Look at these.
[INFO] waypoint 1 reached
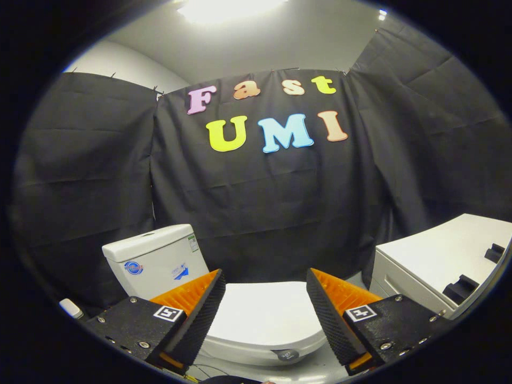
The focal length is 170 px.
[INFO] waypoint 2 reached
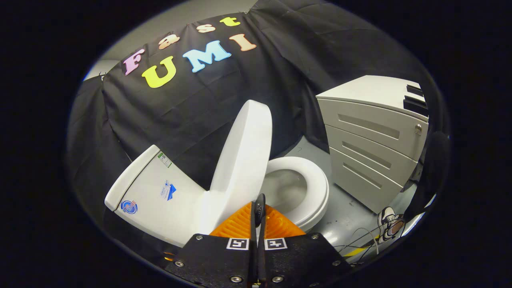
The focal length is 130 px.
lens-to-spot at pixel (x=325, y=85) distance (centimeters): 79.4
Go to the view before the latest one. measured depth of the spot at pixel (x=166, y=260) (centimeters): 42.9
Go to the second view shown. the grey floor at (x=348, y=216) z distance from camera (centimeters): 47.1
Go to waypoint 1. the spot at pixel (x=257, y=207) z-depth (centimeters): 111.4
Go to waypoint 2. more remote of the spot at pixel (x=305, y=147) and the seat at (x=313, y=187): spot at pixel (x=305, y=147)
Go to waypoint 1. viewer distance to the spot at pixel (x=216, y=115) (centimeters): 127.6
